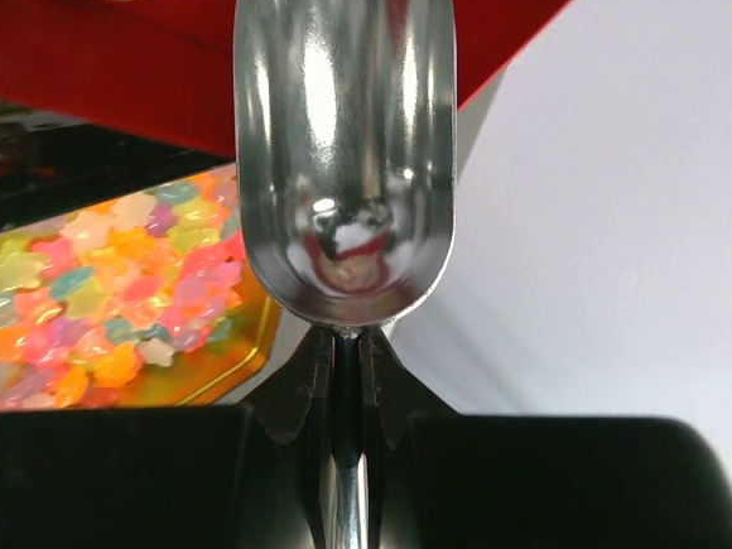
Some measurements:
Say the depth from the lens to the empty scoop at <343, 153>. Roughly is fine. Roughly 0.12 metres.
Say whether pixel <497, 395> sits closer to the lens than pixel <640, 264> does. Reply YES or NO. NO.
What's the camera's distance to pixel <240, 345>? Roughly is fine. Roughly 0.32 metres.
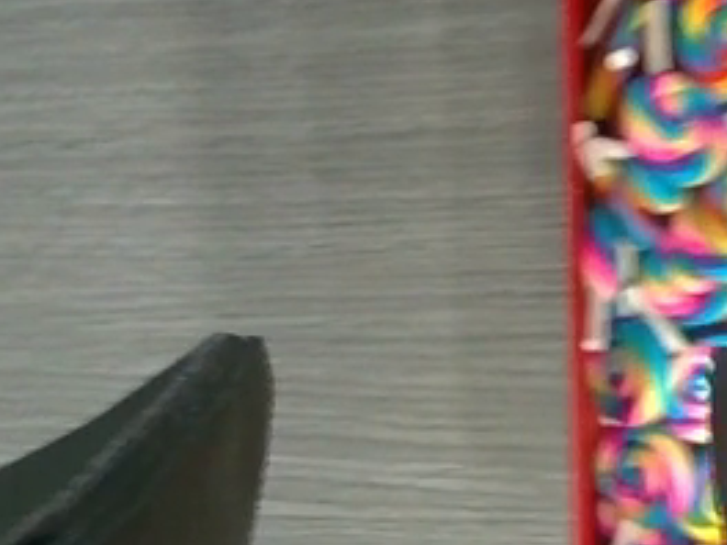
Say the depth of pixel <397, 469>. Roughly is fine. Roughly 0.27 metres.
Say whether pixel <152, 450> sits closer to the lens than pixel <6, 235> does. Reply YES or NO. YES.
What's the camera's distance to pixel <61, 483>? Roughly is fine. Roughly 0.10 metres.
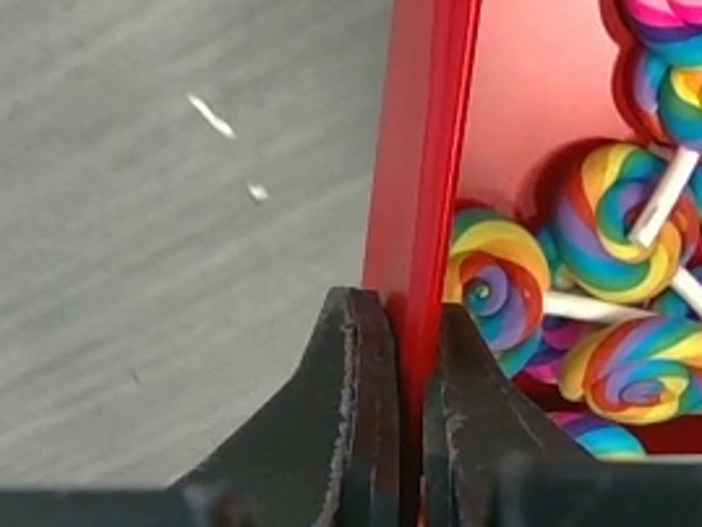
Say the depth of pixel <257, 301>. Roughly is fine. Roughly 0.22 metres.
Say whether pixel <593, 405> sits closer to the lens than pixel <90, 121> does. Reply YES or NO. YES.
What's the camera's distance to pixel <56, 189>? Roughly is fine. Roughly 0.22 metres.
